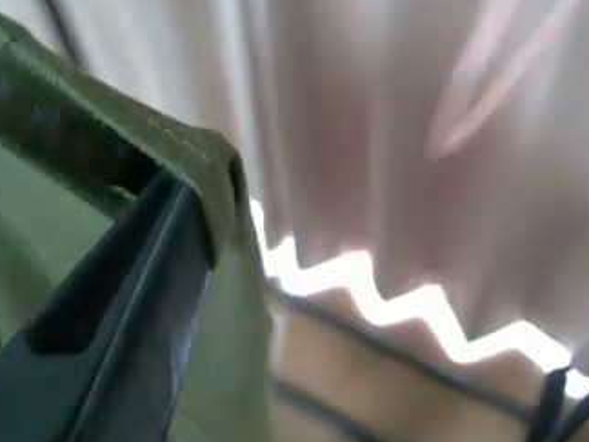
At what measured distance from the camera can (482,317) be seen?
108.9 centimetres

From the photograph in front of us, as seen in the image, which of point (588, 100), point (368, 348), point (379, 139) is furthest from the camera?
point (368, 348)

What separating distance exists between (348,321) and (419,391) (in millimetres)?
184

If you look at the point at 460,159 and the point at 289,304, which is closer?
the point at 460,159

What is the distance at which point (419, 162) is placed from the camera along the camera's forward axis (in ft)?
2.734

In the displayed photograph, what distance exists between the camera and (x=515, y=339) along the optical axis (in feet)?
3.466

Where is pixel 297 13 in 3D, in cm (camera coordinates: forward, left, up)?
(73.1, -0.4, 25.4)

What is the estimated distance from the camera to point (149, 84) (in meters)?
1.010

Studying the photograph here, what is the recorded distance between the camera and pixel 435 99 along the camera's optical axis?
0.718 m

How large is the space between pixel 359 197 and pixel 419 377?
0.344 metres

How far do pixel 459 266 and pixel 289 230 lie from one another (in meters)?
0.343

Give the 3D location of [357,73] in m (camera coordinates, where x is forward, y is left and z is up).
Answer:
(0.761, -0.082, 0.190)

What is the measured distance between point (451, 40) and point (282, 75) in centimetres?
27.9

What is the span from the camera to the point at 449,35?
63.0cm

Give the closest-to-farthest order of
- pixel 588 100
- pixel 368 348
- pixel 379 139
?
pixel 588 100 < pixel 379 139 < pixel 368 348

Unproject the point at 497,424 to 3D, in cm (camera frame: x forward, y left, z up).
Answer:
(98.7, -34.8, -35.3)

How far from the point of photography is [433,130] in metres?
0.763

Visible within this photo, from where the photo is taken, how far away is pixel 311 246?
1.180 metres

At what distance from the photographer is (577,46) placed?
574mm

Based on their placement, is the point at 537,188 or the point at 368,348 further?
the point at 368,348

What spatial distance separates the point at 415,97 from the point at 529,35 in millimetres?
182

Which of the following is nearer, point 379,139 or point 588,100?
point 588,100

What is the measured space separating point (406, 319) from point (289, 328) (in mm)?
217
